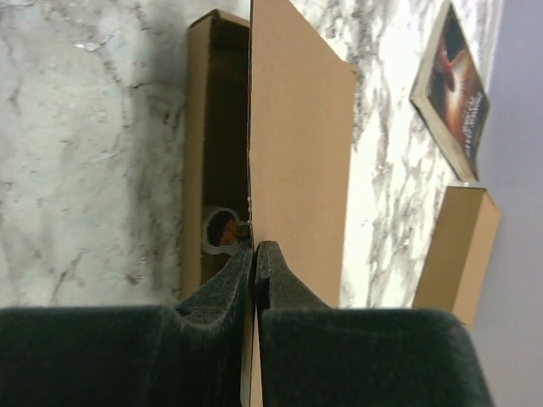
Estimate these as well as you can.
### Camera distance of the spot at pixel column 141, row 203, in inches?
About 7.6 in.

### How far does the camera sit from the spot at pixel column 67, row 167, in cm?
About 16.8 cm.

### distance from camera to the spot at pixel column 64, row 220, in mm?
About 169 mm.

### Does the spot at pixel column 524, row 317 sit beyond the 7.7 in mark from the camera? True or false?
True.

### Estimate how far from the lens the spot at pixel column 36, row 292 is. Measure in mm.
About 165 mm.

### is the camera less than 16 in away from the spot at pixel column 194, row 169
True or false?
True.

